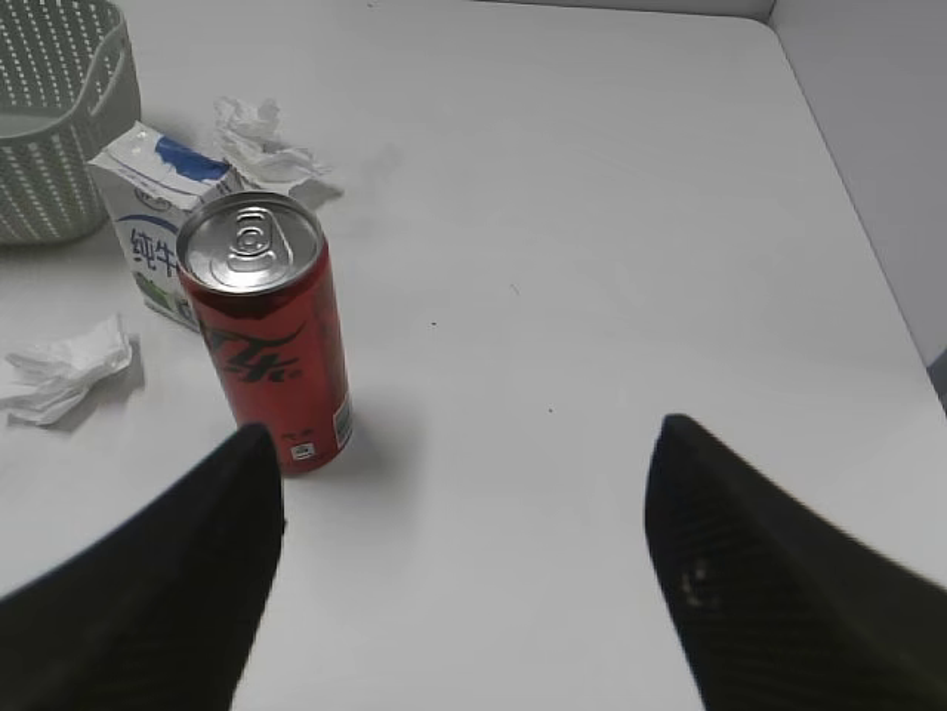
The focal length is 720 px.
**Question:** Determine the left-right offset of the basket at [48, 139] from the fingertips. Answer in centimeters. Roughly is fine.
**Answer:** My estimate is 21 cm to the left.

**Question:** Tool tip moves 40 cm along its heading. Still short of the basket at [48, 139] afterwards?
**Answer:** No.

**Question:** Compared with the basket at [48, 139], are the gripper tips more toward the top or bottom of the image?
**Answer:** The gripper tips are nearer the bottom of the image than the basket at [48, 139].

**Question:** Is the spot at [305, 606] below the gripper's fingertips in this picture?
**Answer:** Yes.

